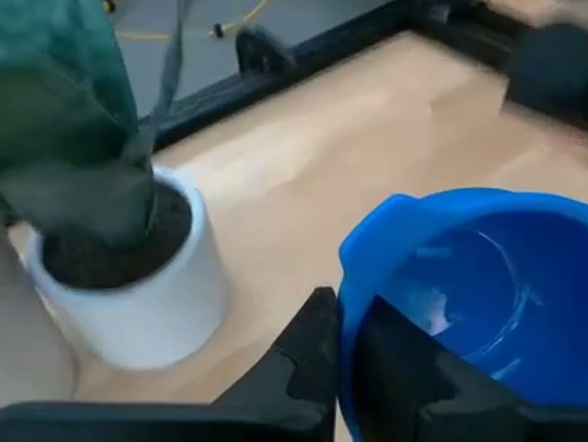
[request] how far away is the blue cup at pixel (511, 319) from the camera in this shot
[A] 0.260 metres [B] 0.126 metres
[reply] [B]
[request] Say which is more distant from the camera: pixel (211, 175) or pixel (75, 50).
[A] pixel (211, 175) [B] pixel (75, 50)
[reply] [A]
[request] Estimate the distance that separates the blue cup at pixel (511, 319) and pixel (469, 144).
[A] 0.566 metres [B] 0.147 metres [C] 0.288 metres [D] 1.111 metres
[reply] [C]
